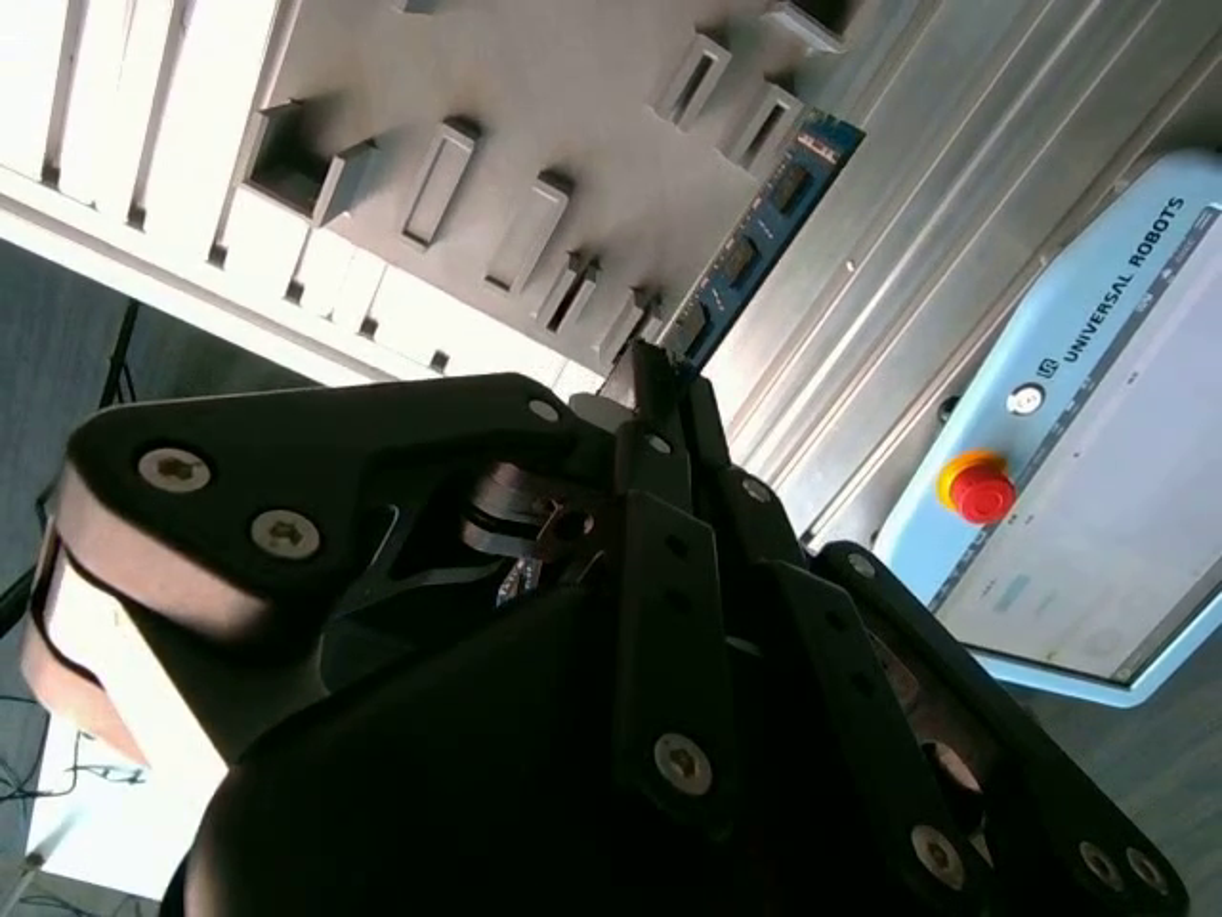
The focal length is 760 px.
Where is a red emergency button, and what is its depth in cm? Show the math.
Pixel: (974, 486)
Edges: (962, 457), (990, 524)
Span in pixels = sqrt((990 - 962)^2 + (524 - 457)^2) = 73 px
Actual span: about 3.6 cm
Depth = focal length * actual span / span in pixels = 760 * 3.6 / 73 = 37.5 cm
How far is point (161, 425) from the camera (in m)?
0.08
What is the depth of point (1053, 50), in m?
0.32
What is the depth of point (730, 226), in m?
0.36
